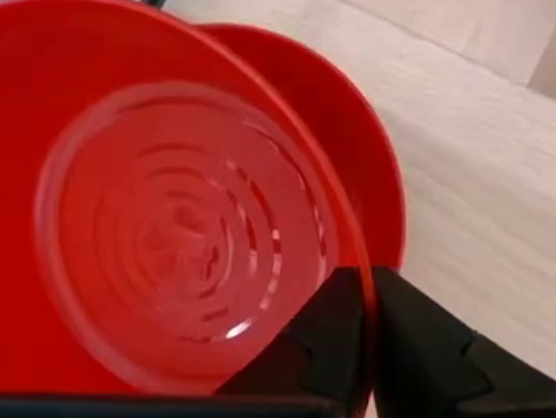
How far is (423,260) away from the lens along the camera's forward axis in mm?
196

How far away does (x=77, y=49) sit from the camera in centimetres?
12.6

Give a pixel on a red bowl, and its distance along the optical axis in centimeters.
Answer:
(82, 211), 15.0 centimeters

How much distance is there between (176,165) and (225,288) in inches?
1.39

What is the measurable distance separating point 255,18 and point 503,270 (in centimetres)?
14.0

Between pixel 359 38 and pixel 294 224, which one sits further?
pixel 359 38

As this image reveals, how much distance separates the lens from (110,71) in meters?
0.131

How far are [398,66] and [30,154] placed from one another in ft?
0.445

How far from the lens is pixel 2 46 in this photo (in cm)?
12.2

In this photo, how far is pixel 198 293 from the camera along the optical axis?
0.146 meters

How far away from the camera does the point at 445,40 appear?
34.3 centimetres

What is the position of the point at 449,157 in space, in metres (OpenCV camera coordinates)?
(0.065, -0.019, 0.197)

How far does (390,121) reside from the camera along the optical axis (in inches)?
7.99

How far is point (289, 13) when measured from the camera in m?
0.216

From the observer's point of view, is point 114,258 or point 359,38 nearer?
point 114,258

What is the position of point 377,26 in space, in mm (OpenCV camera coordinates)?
(40, -73, 209)

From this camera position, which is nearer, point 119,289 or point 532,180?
point 119,289

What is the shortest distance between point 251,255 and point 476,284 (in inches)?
3.78
